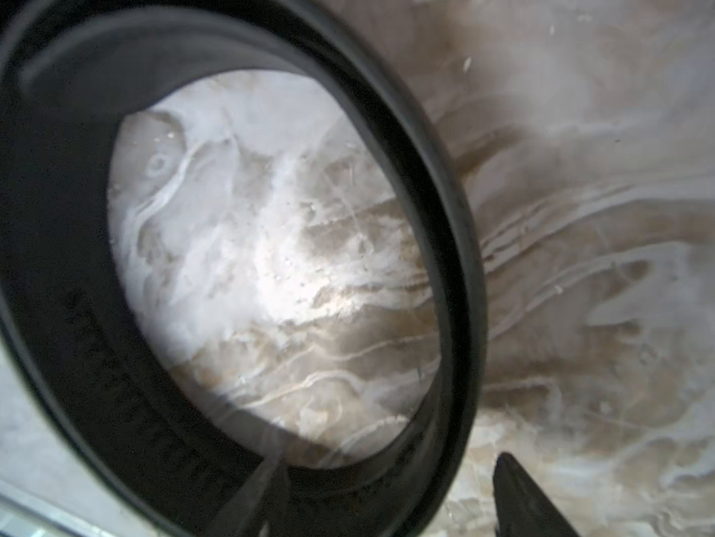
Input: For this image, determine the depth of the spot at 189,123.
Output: The spot at 189,123 sits about 0.112 m away.
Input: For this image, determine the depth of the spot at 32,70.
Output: The spot at 32,70 sits about 0.085 m away.
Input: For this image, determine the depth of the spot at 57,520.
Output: The spot at 57,520 sits about 0.189 m away.
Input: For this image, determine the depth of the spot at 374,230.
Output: The spot at 374,230 sits about 0.104 m away.
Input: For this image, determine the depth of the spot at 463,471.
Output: The spot at 463,471 sits about 0.117 m away.
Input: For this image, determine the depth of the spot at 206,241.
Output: The spot at 206,241 sits about 0.121 m away.
